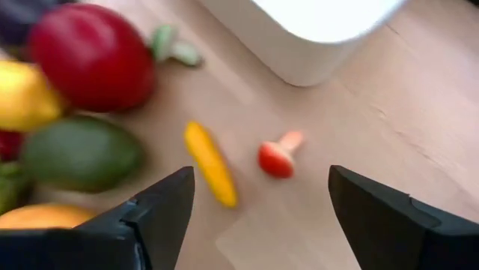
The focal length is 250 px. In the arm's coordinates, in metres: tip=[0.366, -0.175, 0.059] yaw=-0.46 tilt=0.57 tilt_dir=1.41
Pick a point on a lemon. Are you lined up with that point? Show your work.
Lemon: pixel (22, 98)
Where the gripper would land: (270, 178)
Offset right in the picture ≈ -0.163 m
Offset up in the picture ≈ 0.051 m
Picture right, in the arm's axes = (cos(yaw), sin(yaw)) = (cos(-0.46), sin(-0.46)) = (0.896, -0.444)
Picture up, in the arm's axes = (-sin(yaw), cos(yaw)) = (0.444, 0.896)
Move = offset right × picture right + offset up × picture up = -0.163 × (0.896, -0.444) + 0.051 × (0.444, 0.896) = (-0.123, 0.118) m
Goal = tip + move = (0.366, -0.175) + (-0.123, 0.118) = (0.243, -0.057) m
Length of the move = √((-0.123)² + 0.118²) = 0.170 m
Lined up (within 0.02 m)? 0.170 ≥ 0.02, so no
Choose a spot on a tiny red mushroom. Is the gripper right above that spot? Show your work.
Tiny red mushroom: pixel (278, 158)
Where the gripper would land: (270, 178)
Offset right in the picture ≈ 0.006 m
Offset up in the picture ≈ 0.012 m
Picture right, in the arm's axes = (cos(yaw), sin(yaw)) = (cos(-0.46), sin(-0.46)) = (0.896, -0.444)
Picture up, in the arm's axes = (-sin(yaw), cos(yaw)) = (0.444, 0.896)
Move = offset right × picture right + offset up × picture up = 0.006 × (0.896, -0.444) + 0.012 × (0.444, 0.896) = (0.011, 0.008) m
Goal = tip + move = (0.366, -0.175) + (0.011, 0.008) = (0.377, -0.167) m
Length of the move = √(0.011² + 0.008²) = 0.014 m
Lined up (within 0.02 m)? 0.014 < 0.02, so yes
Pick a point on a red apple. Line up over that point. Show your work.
Red apple: pixel (93, 55)
Where the gripper would land: (270, 178)
Offset right in the picture ≈ -0.098 m
Offset up in the picture ≈ 0.070 m
Picture right, in the arm's axes = (cos(yaw), sin(yaw)) = (cos(-0.46), sin(-0.46)) = (0.896, -0.444)
Picture up, in the arm's axes = (-sin(yaw), cos(yaw)) = (0.444, 0.896)
Move = offset right × picture right + offset up × picture up = -0.098 × (0.896, -0.444) + 0.070 × (0.444, 0.896) = (-0.057, 0.106) m
Goal = tip + move = (0.366, -0.175) + (-0.057, 0.106) = (0.309, -0.069) m
Length of the move = √((-0.057)² + 0.106²) = 0.120 m
Lined up already (within 0.02 m)? 0.120 ≥ 0.02, so no
